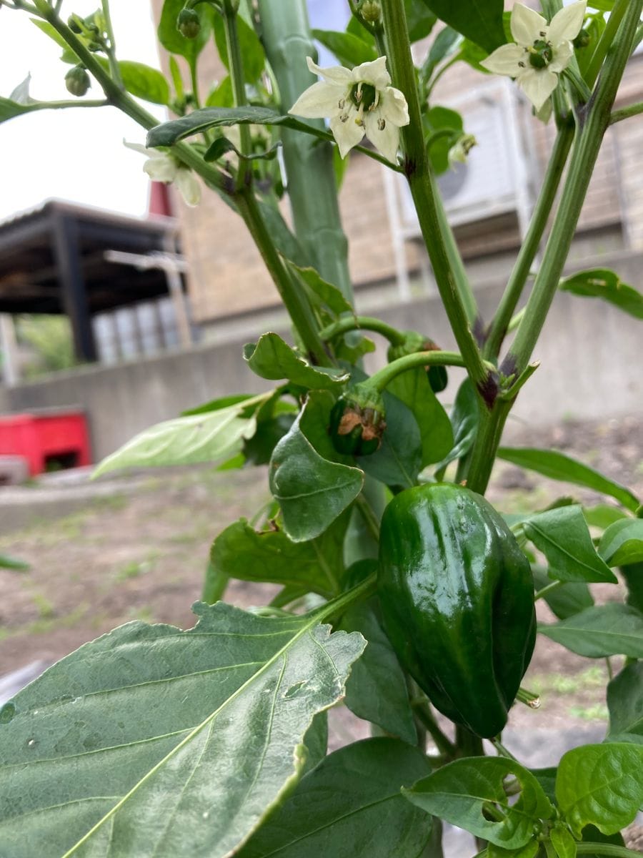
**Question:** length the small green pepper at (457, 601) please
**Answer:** 7.1 centimetres

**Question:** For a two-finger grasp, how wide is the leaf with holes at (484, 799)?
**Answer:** 2.2 centimetres

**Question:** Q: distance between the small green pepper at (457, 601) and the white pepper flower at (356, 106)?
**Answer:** 13.7 centimetres

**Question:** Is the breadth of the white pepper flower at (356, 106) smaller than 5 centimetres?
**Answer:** yes

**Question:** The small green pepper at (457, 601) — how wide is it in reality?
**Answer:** 4.2 centimetres

